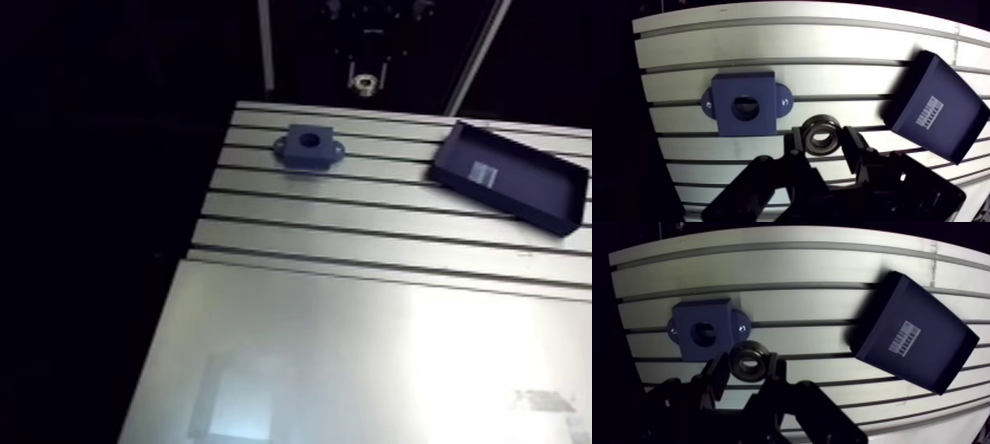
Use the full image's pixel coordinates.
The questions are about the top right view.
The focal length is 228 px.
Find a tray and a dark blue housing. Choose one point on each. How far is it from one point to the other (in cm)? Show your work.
Tray: pixel (923, 82), depth ≈ 25.7 cm
Dark blue housing: pixel (760, 89), depth ≈ 26.2 cm
Offset across the image ≈ 21.3 cm
Depth offset = 26.2 − 25.7 = 0.5 cm
Total distance = √(offset across the image² + depth offset²) = √(21.3² + 0.5²) = 21.3 cm
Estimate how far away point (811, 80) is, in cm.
28.6
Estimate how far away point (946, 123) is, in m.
0.318
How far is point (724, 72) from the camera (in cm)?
27.7
